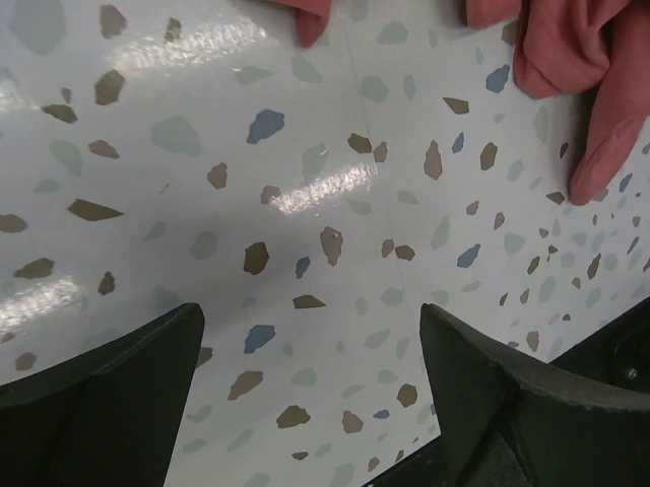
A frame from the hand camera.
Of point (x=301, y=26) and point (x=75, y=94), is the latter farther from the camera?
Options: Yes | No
No
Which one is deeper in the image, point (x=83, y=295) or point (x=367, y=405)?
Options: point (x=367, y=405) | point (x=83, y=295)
point (x=367, y=405)
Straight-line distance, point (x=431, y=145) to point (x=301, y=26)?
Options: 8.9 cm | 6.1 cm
8.9 cm
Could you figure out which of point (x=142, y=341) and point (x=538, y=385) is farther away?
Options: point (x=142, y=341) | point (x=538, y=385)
point (x=142, y=341)
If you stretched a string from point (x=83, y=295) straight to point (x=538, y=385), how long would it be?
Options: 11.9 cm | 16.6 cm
16.6 cm
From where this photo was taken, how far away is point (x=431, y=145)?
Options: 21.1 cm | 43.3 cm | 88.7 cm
21.1 cm
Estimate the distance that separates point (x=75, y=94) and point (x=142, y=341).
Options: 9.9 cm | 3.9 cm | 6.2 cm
9.9 cm
